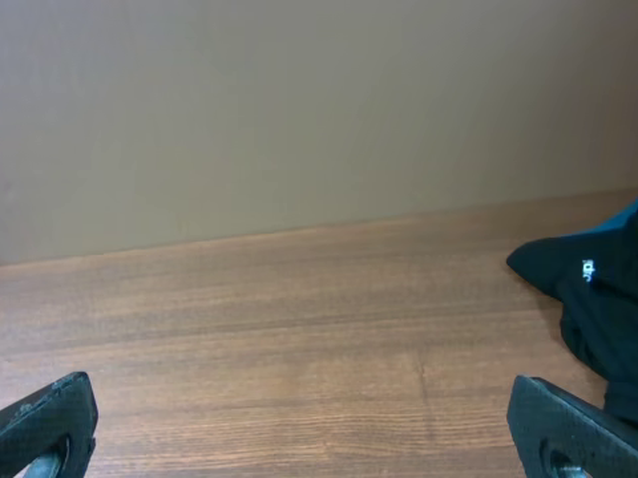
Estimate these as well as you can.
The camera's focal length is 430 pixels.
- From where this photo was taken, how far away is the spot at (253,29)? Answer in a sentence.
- Relative to the camera, the spot at (253,29) sits at a depth of 506 millimeters.
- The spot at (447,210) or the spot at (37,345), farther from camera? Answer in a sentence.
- Of the spot at (447,210) and the spot at (37,345), the one sitting further away is the spot at (447,210).
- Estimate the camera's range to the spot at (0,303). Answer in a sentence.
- The camera is separated from the spot at (0,303) by 554 millimeters.
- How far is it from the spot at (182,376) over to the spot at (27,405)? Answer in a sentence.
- Going straight from the spot at (182,376) to the spot at (27,405) covers 333 millimeters.
